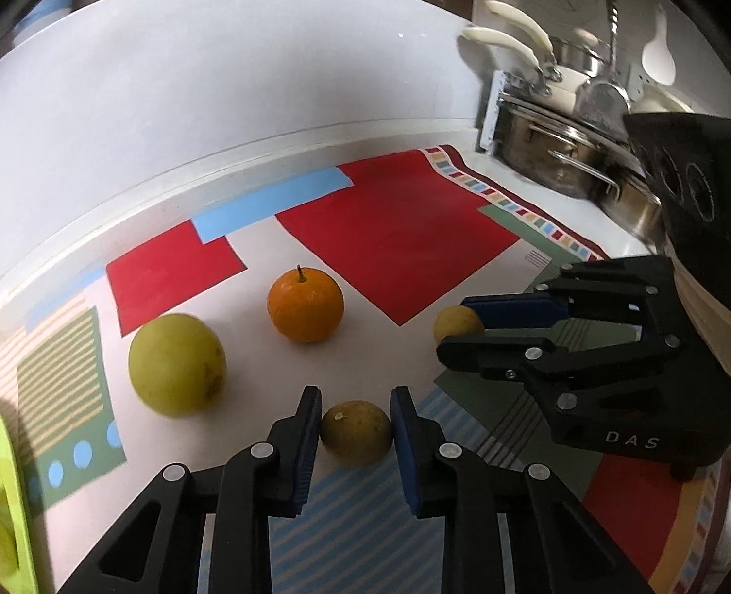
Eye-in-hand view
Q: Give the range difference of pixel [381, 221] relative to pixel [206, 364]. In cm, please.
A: 14.0
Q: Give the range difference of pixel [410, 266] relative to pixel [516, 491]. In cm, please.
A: 15.5
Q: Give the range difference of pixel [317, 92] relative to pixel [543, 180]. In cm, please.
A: -14.6
